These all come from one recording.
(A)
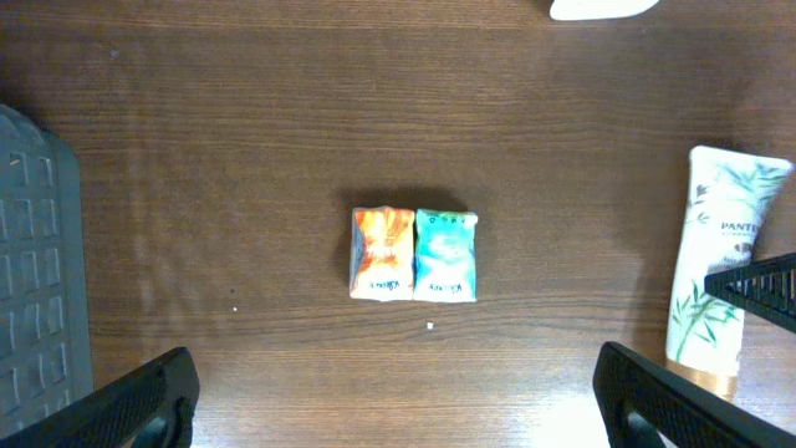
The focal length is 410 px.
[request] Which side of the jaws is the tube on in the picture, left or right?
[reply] right
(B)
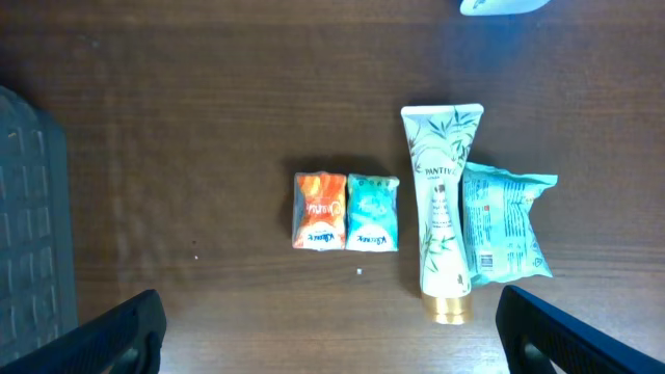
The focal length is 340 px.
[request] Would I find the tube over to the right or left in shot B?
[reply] right
